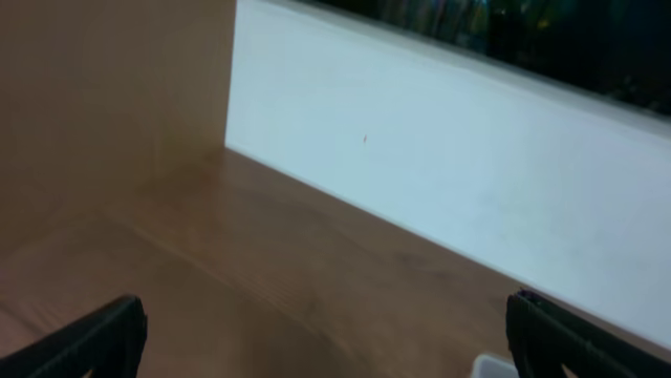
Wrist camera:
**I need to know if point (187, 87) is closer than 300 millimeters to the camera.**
No

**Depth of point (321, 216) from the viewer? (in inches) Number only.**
29.5

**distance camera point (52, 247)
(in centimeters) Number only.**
51.9

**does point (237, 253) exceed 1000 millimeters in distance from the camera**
No

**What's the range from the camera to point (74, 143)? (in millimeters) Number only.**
525

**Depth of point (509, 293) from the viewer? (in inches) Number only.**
27.1

